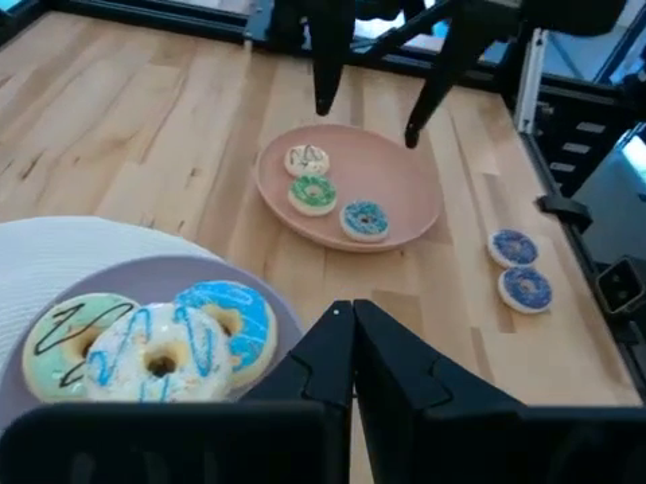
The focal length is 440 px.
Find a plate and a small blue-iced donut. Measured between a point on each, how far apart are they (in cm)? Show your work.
Plate: at (376, 174), depth ~ 50.1 cm
Small blue-iced donut: at (522, 284), depth ~ 41.2 cm
Offset in the image plane ~ 17.4 cm
Depth offset = 50.1 - 41.2 = 8.9 cm
Straight-line distance = sqrt(offset in the image plane**2 + depth offset**2) = sqrt(17.4**2 + 8.9**2) = 19.5 cm
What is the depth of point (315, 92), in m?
0.26
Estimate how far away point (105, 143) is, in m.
0.47
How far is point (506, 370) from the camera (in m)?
0.36
